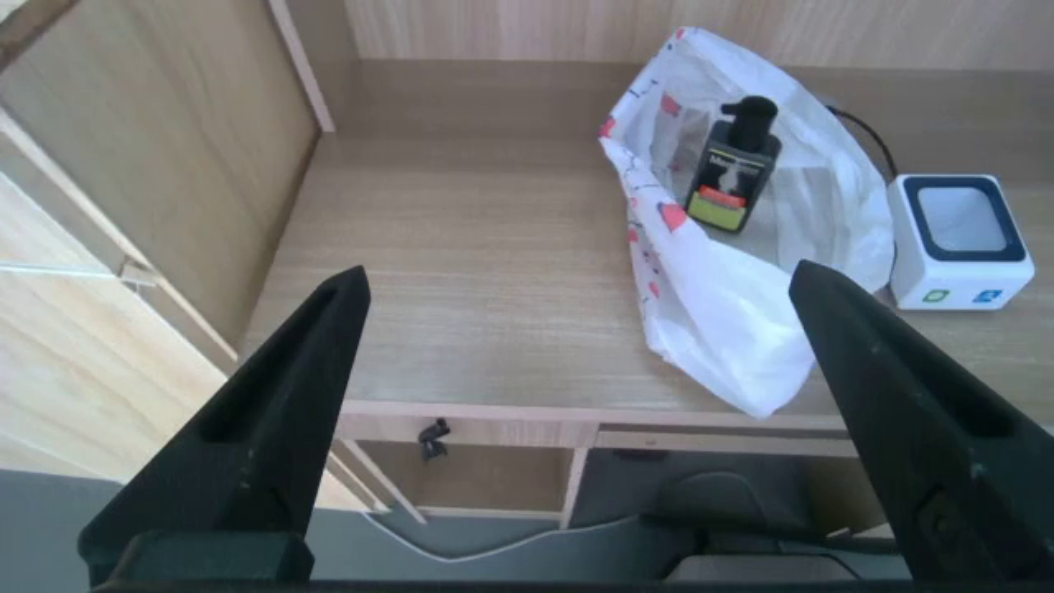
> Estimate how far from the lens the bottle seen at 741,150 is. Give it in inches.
17.8
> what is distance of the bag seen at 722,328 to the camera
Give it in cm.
39.2
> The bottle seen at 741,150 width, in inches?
2.2
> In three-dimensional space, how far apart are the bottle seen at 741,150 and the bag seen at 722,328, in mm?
162
